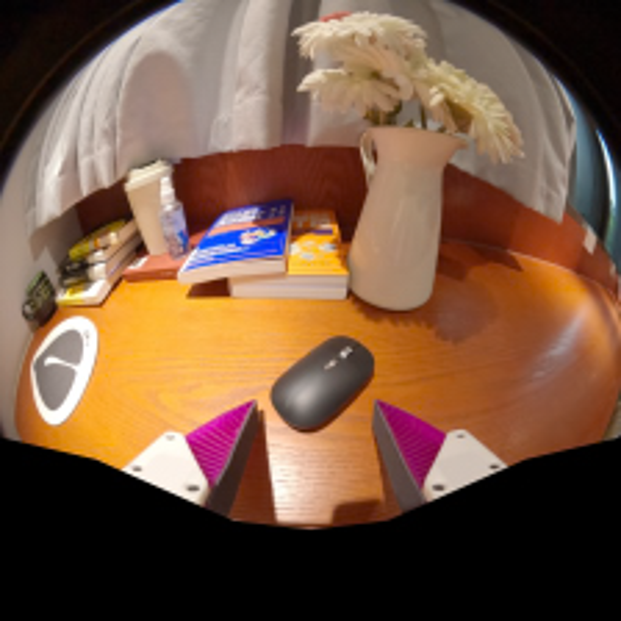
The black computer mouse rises 1.2 in from the work surface.
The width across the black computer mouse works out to 2.2 in.
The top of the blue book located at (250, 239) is 2.5 in above the work surface.
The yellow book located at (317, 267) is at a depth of 11.8 in.
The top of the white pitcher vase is 8.3 in above the work surface.
